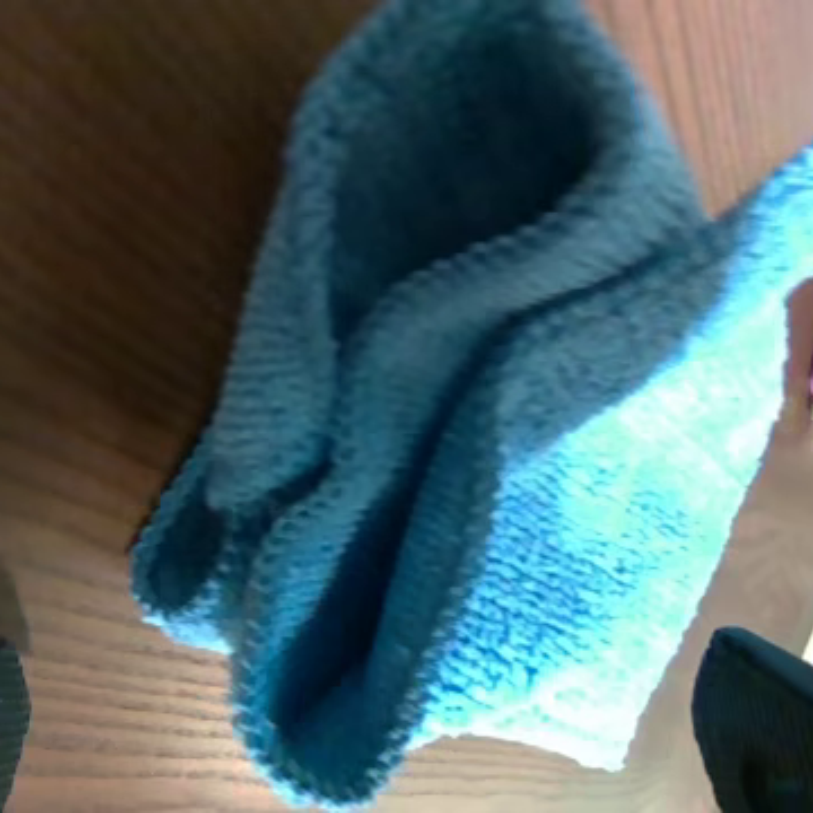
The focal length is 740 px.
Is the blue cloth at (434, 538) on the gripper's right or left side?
right

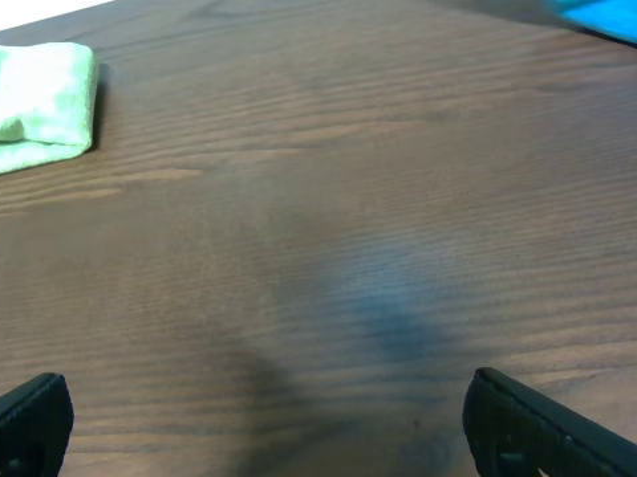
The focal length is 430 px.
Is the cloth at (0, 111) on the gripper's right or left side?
left

